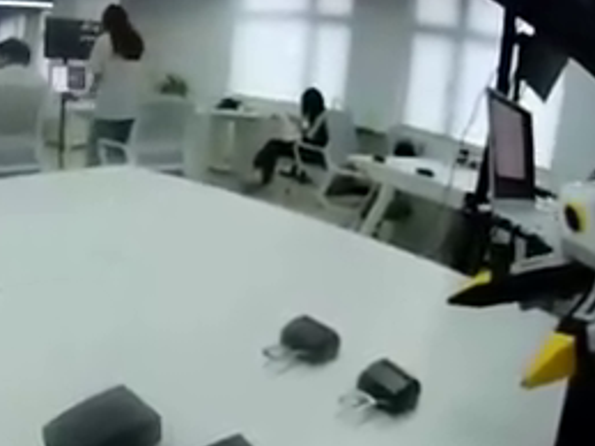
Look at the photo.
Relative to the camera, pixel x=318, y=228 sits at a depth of 96.8 cm.
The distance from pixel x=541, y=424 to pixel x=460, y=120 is 504.1 cm.
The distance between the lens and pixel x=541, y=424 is 44.1 cm.
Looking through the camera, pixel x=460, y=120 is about 505.5 cm away.
